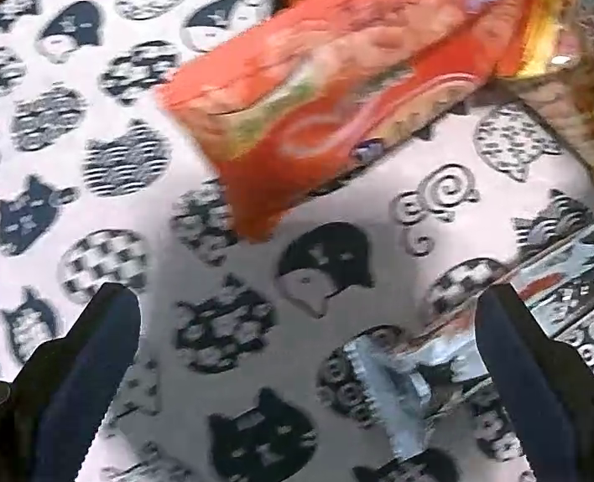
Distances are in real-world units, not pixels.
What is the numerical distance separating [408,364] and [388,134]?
0.080 meters

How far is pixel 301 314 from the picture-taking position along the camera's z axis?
0.202 m

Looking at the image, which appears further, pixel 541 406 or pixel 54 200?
pixel 54 200

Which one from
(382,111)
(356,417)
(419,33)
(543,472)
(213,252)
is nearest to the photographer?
(543,472)

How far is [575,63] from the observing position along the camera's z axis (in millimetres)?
171

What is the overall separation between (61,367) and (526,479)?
16.8 centimetres

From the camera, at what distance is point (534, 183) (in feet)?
0.680

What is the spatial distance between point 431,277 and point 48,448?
6.37 inches

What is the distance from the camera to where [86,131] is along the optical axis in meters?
0.224

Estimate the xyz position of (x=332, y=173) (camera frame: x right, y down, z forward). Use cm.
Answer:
(1.2, -2.3, 17.6)

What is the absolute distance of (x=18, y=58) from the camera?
0.236 meters

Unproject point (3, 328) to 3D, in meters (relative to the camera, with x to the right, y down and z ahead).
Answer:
(-0.135, 0.046, 0.210)

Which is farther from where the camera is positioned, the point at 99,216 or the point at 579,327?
the point at 99,216

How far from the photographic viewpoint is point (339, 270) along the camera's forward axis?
20.6 centimetres

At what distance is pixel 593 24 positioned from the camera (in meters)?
0.167

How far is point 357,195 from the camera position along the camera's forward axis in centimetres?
21.4

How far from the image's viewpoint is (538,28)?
0.173 m

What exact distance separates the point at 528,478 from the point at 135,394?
0.153m

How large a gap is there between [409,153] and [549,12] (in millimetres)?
86

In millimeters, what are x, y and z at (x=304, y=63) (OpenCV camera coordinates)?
(2, -48, 132)

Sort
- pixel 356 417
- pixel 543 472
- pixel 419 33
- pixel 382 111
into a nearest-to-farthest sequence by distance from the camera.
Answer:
pixel 543 472 < pixel 419 33 < pixel 382 111 < pixel 356 417

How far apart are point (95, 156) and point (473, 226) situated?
169 millimetres
